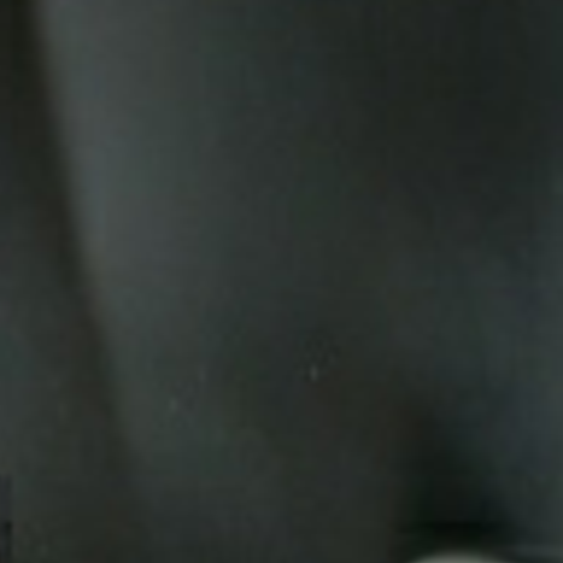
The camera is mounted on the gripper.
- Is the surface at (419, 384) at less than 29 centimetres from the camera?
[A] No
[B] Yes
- B
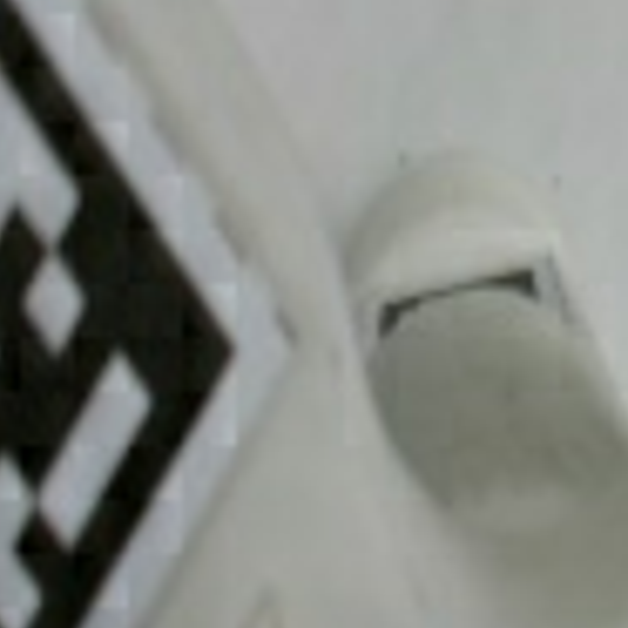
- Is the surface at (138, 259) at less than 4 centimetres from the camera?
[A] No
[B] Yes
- A
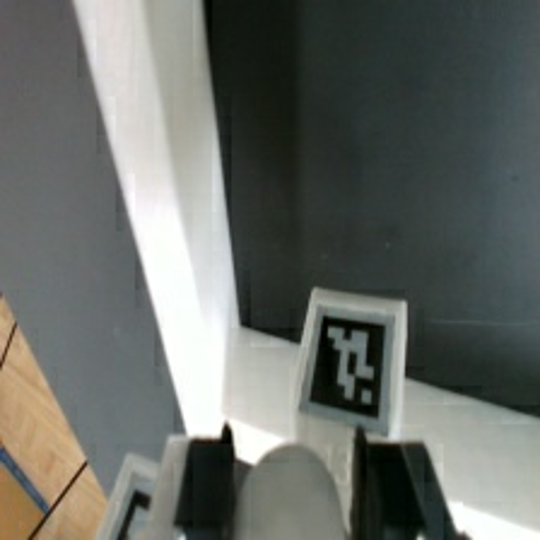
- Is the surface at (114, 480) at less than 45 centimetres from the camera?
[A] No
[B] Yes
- B
